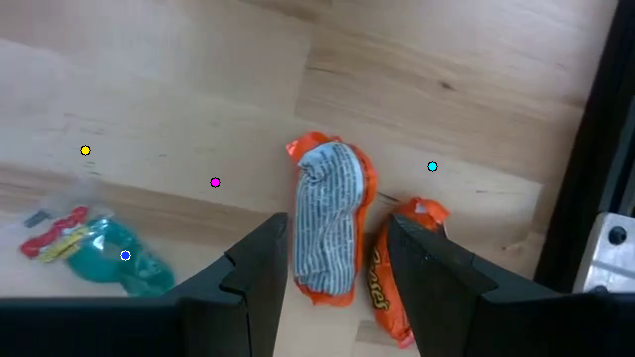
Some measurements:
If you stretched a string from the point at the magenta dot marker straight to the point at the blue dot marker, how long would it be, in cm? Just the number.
4.5
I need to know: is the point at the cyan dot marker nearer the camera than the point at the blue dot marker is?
No.
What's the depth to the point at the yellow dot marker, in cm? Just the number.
12.5
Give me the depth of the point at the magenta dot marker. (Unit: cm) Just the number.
13.7
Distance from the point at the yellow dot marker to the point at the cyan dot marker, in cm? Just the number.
15.0
